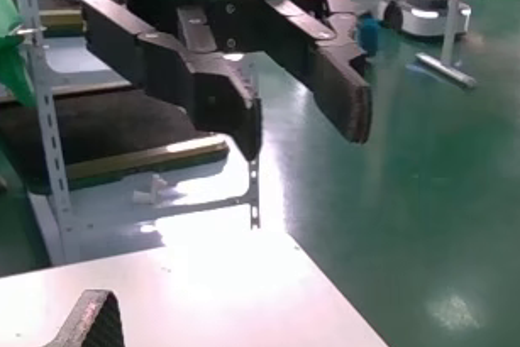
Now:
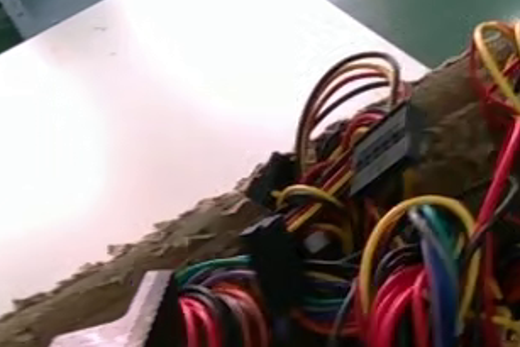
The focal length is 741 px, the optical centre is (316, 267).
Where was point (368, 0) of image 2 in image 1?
[343, 274]
